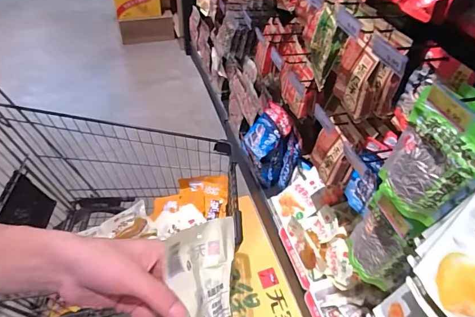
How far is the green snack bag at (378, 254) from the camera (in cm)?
86.3
